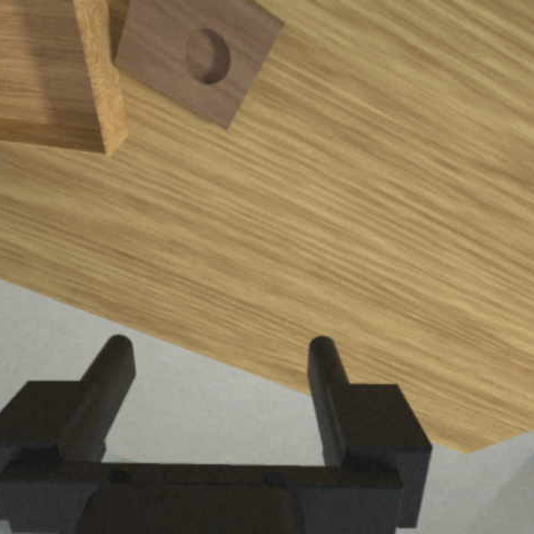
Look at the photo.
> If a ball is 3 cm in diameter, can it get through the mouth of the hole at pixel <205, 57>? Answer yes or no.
Yes
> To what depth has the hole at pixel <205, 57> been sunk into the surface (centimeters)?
Approximately 1 cm
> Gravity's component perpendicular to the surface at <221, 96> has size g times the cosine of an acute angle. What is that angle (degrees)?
Approximately 0 deg
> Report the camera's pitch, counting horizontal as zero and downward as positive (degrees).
Approximately 46 deg
